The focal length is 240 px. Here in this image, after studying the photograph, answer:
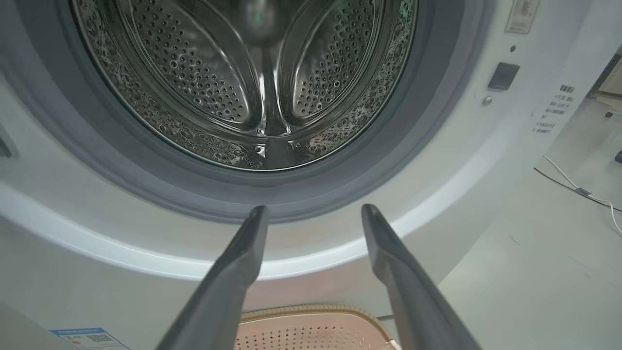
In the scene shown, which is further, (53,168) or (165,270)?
(165,270)

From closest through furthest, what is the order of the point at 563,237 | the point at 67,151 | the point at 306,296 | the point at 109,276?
the point at 67,151 < the point at 109,276 < the point at 306,296 < the point at 563,237

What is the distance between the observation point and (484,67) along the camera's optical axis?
184mm

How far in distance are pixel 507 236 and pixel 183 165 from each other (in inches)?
32.76

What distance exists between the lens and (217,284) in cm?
6.9

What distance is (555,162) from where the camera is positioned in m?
1.113

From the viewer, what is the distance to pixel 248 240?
0.274ft

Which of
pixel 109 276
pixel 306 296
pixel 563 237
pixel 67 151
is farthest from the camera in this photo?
pixel 563 237

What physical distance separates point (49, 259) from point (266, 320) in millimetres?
238

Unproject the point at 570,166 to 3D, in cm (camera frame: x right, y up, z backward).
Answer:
(123.8, 1.5, -110.0)

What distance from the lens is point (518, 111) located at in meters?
0.203

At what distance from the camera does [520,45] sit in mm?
176

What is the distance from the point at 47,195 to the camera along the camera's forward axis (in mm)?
183

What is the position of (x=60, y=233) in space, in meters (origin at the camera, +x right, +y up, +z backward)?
(-0.210, -0.053, -0.193)

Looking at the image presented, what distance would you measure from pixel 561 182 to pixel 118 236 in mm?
1431

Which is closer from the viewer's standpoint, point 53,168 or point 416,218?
point 53,168

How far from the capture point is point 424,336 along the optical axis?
55mm

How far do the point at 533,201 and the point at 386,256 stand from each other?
106.2 centimetres

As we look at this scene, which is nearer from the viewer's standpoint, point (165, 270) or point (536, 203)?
point (165, 270)

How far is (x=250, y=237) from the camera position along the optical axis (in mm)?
85

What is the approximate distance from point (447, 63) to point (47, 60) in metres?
0.263

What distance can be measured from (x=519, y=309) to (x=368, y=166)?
0.550 m

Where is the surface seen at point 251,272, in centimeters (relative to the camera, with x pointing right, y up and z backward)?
(-2.0, -3.5, -8.2)
